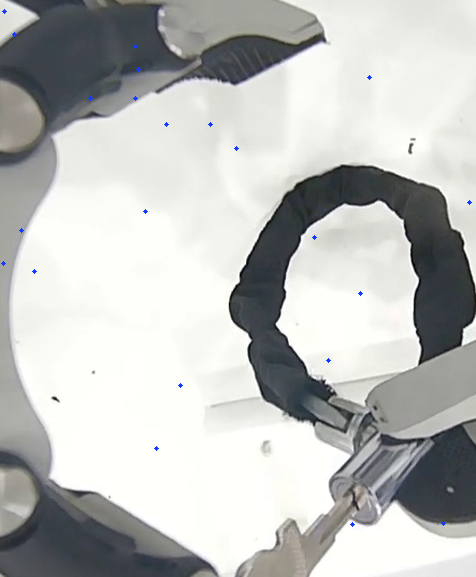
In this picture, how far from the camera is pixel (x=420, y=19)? 35.5 cm
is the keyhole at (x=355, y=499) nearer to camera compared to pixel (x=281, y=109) Yes
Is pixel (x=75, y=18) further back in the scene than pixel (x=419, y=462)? No
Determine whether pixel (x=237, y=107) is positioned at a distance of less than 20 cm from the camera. No
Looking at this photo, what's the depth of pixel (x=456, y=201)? 39.4 cm
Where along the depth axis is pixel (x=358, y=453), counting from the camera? 15.4 cm
